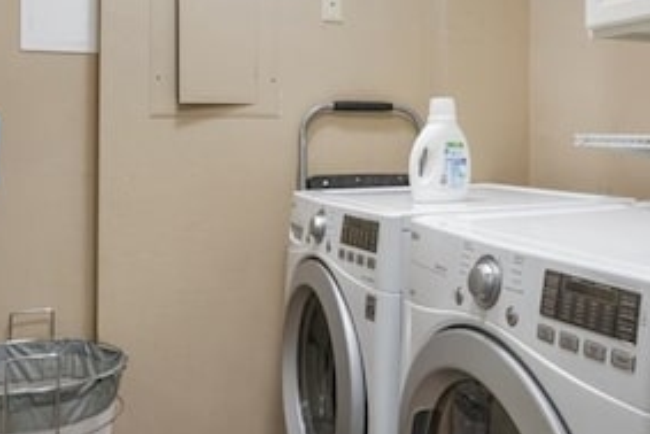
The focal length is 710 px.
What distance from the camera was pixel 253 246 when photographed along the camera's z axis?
7.46 feet

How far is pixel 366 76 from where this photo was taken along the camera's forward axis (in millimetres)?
2321

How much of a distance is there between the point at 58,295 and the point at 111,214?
0.90 ft

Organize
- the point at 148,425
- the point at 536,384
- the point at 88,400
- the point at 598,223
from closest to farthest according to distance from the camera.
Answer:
the point at 536,384
the point at 598,223
the point at 88,400
the point at 148,425

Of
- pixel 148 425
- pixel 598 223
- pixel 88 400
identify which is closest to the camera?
pixel 598 223

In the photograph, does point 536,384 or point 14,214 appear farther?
point 14,214

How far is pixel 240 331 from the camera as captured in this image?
2.28 meters

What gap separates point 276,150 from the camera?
225 cm

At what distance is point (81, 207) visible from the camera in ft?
7.11

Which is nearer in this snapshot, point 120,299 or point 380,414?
point 380,414

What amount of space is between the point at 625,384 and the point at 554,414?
0.13 m

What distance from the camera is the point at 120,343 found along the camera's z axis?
2.17m

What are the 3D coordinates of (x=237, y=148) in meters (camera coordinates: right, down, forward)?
(-0.26, -0.22, 2.23)

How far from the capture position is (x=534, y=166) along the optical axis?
241 centimetres

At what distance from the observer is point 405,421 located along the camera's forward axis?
1.28m

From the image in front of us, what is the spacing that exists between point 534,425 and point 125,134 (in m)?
1.56

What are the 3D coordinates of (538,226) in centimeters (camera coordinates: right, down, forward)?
(39, 2, 125)

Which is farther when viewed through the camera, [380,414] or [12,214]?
[12,214]

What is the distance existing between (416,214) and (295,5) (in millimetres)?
1102

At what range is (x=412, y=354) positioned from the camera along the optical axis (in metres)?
1.29

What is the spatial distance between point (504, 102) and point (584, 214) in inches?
40.5

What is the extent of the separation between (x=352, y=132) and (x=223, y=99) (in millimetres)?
426

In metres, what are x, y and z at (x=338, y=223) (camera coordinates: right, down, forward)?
(0.04, 0.01, 1.61)
